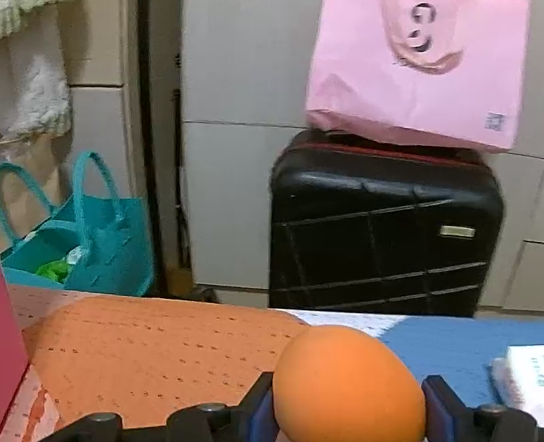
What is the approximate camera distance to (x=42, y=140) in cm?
97.1

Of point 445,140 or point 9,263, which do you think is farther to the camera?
point 9,263

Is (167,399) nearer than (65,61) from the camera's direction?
Yes

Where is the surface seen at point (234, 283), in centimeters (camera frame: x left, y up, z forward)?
(8.1, -13.1, 106.0)

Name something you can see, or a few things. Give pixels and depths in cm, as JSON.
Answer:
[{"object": "orange ball", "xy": [348, 391], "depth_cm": 12.4}]

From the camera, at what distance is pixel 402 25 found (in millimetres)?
671

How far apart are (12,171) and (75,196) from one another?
22.4 cm

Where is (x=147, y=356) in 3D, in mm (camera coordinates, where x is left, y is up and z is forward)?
(57, -58, 212)

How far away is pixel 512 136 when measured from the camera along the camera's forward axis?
657 mm

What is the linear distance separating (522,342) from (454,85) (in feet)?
1.73

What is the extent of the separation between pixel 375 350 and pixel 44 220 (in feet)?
3.03

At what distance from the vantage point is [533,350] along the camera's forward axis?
7.18 inches

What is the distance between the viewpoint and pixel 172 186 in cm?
103.1

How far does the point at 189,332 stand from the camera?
0.23 meters

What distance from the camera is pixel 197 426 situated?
0.318ft

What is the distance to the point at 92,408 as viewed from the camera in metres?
0.18

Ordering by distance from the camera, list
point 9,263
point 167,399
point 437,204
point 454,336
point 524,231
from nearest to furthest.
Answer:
point 167,399
point 454,336
point 437,204
point 9,263
point 524,231

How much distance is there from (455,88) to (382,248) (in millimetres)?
256
